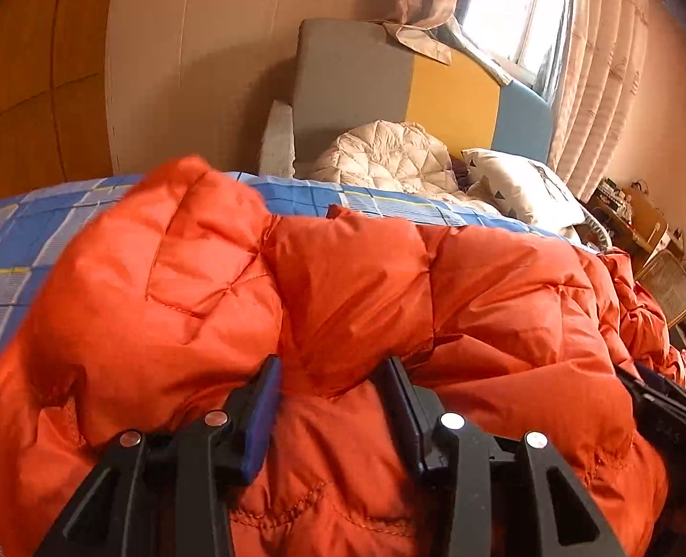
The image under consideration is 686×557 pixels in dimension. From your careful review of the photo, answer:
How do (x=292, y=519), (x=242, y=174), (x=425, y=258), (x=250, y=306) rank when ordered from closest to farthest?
(x=292, y=519) < (x=250, y=306) < (x=425, y=258) < (x=242, y=174)

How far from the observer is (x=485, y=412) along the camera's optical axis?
0.284 feet

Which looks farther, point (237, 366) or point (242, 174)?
point (242, 174)

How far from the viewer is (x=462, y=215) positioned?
40.5 centimetres

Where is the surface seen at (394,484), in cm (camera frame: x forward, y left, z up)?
(6.3, -1.4, -5.3)

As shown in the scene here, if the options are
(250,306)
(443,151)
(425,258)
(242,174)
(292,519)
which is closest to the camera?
(292,519)

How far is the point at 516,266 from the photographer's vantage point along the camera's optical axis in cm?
12.8

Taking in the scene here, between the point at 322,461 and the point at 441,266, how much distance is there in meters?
0.10

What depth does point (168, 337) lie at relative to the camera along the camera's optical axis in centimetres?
7.7

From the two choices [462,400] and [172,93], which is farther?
[172,93]

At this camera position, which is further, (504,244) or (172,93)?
(172,93)

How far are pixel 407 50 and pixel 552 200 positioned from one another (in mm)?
673

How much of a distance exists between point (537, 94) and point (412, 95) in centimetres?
70.6

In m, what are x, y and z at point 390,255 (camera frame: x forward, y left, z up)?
(0.123, -0.020, 0.010)

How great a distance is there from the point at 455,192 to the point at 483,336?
0.82 meters

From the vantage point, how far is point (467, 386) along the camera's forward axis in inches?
3.80

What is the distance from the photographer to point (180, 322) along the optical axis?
0.08 m

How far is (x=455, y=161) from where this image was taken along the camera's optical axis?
86.6 centimetres

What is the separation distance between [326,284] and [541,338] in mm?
90

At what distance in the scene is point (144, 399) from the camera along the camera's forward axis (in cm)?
6.9

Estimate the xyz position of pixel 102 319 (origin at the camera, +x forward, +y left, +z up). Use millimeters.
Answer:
(66, 71, -11)

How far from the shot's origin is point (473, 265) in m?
0.13

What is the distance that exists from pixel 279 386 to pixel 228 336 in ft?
0.08
